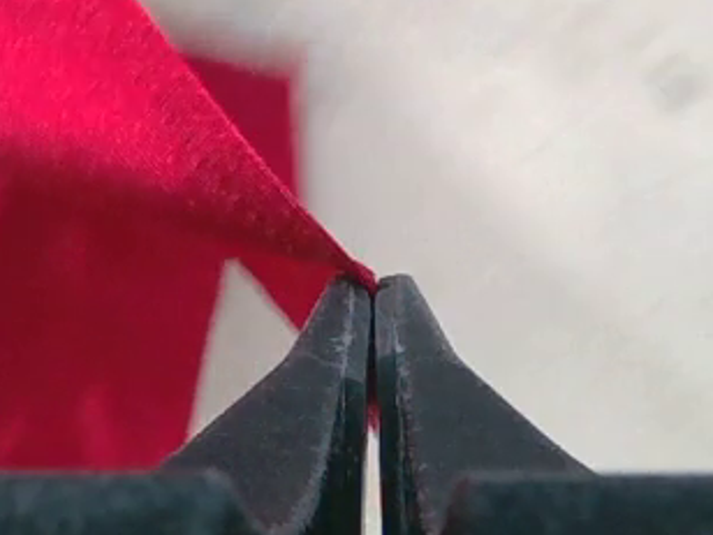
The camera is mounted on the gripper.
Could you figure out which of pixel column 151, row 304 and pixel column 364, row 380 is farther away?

pixel column 151, row 304

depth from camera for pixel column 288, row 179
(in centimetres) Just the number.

35

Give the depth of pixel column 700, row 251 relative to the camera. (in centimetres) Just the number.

40

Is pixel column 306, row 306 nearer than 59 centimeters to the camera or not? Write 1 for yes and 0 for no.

1

